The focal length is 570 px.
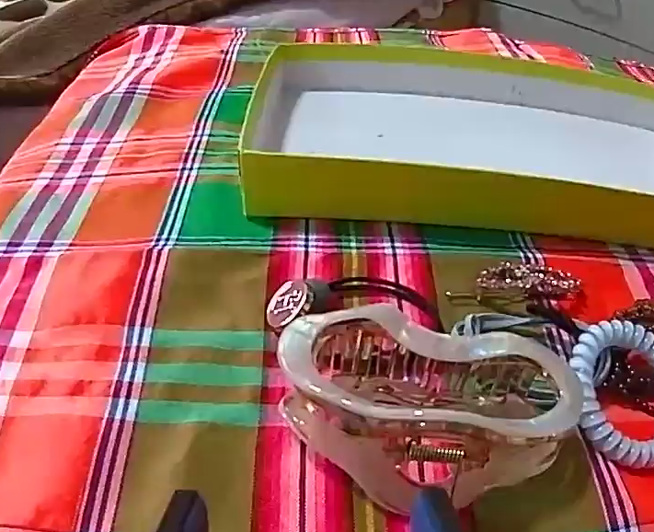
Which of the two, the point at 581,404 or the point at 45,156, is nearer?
the point at 581,404

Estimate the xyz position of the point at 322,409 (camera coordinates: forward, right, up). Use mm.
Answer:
(153, -1, -39)

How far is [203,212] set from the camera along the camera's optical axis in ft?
0.861

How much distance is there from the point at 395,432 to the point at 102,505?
9.1 centimetres

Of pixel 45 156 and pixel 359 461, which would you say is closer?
pixel 359 461

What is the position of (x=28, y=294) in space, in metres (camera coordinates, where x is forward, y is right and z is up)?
(0.219, -0.128, -0.008)

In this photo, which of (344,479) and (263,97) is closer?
(344,479)

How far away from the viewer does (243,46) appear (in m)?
0.417

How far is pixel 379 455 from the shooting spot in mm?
150

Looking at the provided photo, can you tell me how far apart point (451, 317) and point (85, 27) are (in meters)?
0.492

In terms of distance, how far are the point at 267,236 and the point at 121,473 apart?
124mm

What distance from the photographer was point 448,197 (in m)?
0.244

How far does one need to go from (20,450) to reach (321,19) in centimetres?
62.1

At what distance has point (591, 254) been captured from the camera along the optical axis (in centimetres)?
24.7

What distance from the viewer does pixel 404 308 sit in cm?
21.7

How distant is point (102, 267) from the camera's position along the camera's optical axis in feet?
0.740

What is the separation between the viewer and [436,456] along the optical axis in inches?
5.73

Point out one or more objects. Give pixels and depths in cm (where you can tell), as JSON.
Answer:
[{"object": "cloth", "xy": [39, 369], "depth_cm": 18.9}, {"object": "black cord", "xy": [292, 300]}]
